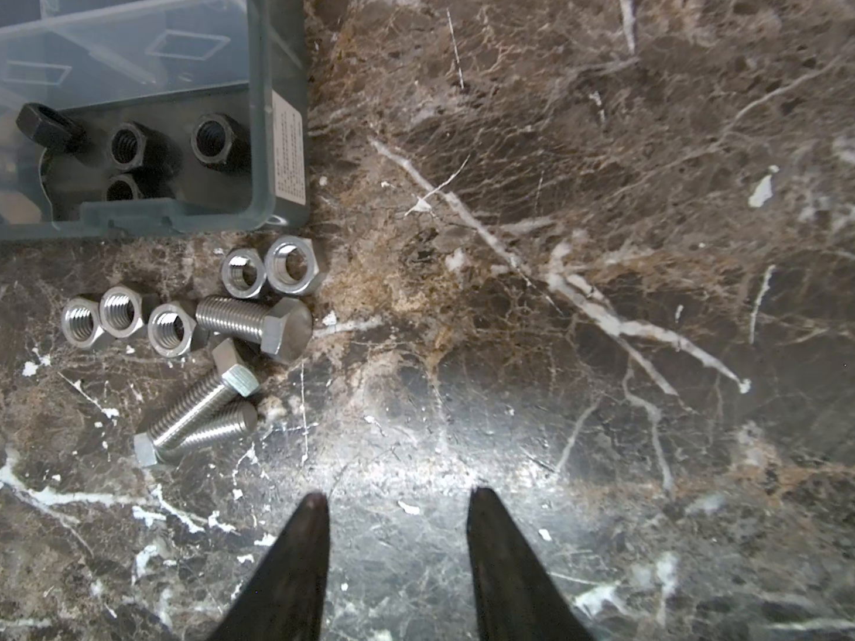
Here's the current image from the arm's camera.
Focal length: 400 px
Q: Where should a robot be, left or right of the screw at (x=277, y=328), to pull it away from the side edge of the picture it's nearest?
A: Right
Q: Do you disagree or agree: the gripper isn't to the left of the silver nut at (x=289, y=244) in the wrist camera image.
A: Agree
